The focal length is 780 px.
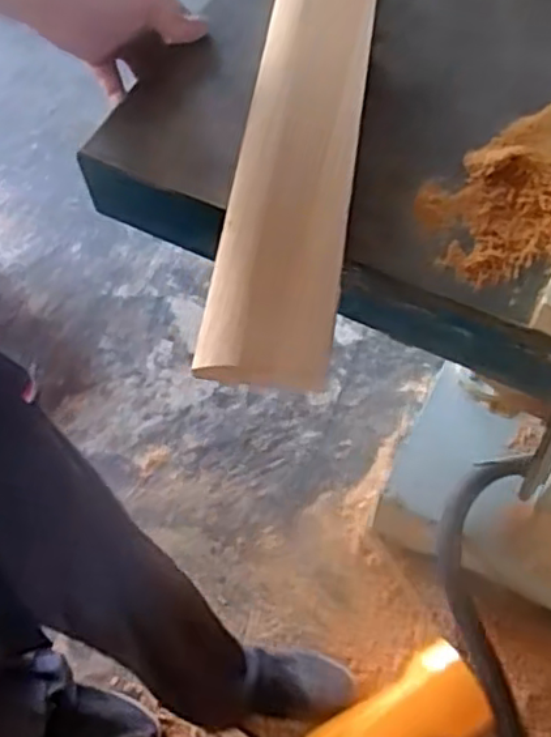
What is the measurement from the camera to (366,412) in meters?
1.455

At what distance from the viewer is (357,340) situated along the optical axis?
1525mm

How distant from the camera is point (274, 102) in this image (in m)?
0.545

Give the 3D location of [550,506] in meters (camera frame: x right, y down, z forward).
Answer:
(0.392, 0.195, 1.132)

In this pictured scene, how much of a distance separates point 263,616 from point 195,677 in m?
0.372

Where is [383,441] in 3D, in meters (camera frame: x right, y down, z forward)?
(0.194, 0.130, 1.422)

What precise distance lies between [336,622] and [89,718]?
0.404 metres

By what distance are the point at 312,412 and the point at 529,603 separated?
0.484 meters

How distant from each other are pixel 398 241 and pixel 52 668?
3.103 feet

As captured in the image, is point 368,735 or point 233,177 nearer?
point 233,177

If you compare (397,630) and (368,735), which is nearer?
(368,735)

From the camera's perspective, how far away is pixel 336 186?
0.492m

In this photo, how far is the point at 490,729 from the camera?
115.1 cm

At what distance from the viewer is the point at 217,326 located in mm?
461

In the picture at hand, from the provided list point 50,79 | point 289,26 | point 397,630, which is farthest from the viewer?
point 50,79

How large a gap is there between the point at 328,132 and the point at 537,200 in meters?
0.143

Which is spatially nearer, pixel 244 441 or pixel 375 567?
pixel 375 567

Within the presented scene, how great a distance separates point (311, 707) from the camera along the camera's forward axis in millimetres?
1147

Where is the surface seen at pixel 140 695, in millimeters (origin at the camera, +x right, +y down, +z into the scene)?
(-209, 503, 1225)

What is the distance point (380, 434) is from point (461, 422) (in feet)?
0.698

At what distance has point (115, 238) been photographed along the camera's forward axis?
1.694 metres

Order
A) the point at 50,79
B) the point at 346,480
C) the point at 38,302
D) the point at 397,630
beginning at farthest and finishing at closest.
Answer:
the point at 50,79, the point at 38,302, the point at 346,480, the point at 397,630

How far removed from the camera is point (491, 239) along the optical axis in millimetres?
492
